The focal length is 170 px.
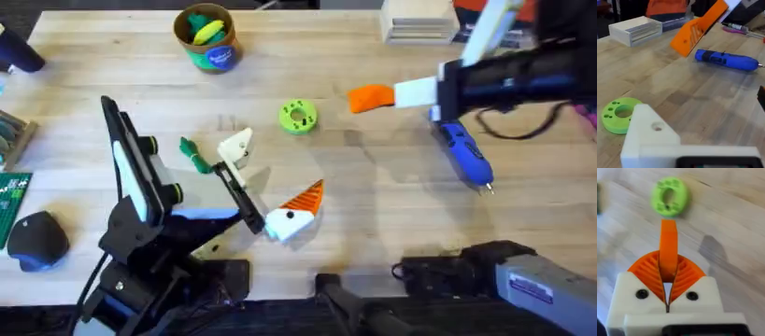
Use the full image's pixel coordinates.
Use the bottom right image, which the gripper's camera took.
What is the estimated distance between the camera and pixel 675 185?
0.378 meters

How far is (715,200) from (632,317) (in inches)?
12.50

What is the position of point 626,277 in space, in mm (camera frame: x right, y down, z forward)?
(-49, 24, 152)

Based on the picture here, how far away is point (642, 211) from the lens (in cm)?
42.8

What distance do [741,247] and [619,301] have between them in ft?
0.893

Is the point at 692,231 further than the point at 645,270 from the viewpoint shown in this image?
Yes

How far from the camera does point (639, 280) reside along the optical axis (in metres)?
0.151

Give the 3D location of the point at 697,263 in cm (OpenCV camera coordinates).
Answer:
(3.4, 2.3, 37.0)

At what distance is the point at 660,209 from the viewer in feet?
1.275

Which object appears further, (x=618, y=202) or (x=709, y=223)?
(x=618, y=202)

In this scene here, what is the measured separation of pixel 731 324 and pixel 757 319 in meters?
0.241

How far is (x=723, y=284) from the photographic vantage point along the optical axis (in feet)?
1.139

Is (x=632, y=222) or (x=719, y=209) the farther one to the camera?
(x=632, y=222)

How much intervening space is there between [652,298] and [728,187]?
0.304 m

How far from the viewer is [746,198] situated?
34.4 cm

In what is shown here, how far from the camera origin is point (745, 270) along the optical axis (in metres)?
0.335

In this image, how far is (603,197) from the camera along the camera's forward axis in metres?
0.478
